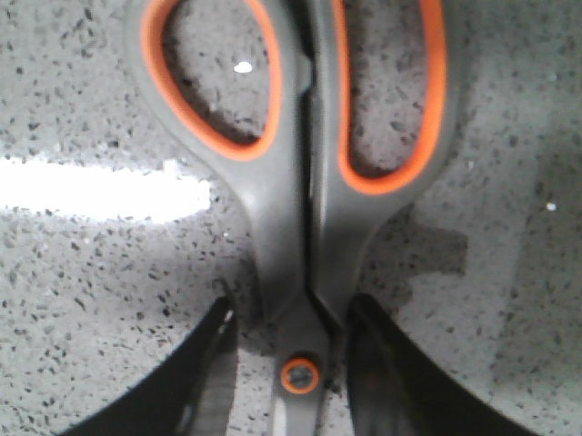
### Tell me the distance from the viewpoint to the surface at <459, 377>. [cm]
13.3 cm.

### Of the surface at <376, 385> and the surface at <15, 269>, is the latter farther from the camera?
Yes.

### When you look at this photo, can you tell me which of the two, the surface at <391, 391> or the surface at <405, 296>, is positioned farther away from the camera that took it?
The surface at <405, 296>.

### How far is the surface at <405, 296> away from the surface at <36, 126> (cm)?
11.0 cm or so.

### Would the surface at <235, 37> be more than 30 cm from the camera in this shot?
No.

